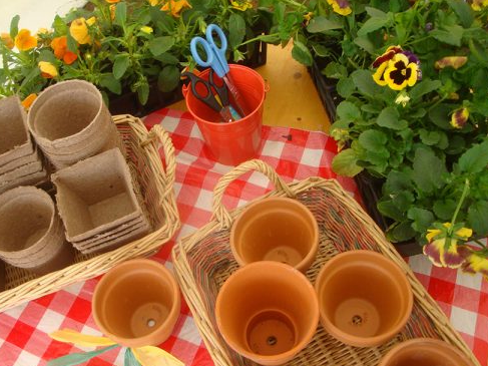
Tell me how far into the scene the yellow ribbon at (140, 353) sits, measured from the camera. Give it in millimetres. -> 732
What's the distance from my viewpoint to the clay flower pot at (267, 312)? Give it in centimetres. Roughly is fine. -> 75
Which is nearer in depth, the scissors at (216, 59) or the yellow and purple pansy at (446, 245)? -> yellow and purple pansy
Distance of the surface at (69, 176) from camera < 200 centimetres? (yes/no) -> Yes.
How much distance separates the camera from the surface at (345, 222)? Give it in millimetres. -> 768
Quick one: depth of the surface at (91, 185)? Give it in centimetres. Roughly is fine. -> 81
